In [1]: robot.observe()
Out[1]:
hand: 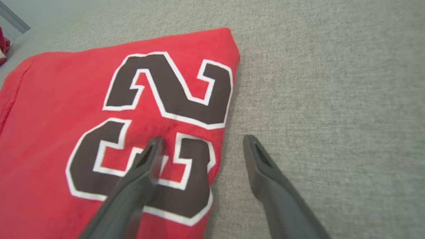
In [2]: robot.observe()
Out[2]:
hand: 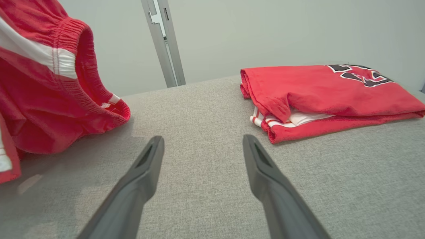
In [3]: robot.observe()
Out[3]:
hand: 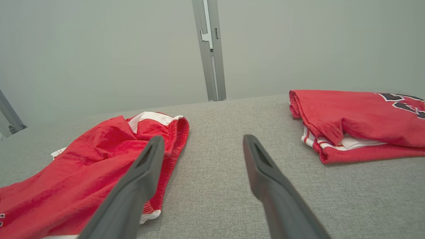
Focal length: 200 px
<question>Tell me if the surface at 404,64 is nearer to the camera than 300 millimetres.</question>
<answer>no</answer>
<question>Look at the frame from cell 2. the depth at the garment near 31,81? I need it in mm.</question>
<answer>The camera is 174 millimetres from the garment near 31,81.</answer>
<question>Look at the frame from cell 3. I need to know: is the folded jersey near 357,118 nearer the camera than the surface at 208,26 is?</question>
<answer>yes</answer>
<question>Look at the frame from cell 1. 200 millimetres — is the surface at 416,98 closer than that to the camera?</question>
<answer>yes</answer>
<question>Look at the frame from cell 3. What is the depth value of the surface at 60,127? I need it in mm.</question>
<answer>Depth: 480 millimetres.</answer>
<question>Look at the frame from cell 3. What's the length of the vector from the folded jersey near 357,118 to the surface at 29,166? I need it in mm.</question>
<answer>Roughly 556 millimetres in a straight line.</answer>
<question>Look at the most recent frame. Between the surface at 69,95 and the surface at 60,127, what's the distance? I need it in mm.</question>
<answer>Best guess: 435 millimetres.</answer>
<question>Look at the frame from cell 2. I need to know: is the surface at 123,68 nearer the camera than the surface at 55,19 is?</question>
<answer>no</answer>
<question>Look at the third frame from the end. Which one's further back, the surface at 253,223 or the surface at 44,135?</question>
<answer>It would be the surface at 44,135.</answer>
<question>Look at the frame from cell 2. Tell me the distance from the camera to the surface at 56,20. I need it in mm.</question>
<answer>165 millimetres or so.</answer>
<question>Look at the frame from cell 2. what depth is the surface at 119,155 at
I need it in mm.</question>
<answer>Close to 261 millimetres.</answer>
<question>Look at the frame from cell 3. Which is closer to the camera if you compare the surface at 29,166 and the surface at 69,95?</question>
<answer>The surface at 29,166 is in front.</answer>
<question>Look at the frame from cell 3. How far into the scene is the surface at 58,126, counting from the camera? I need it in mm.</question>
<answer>About 494 millimetres.</answer>
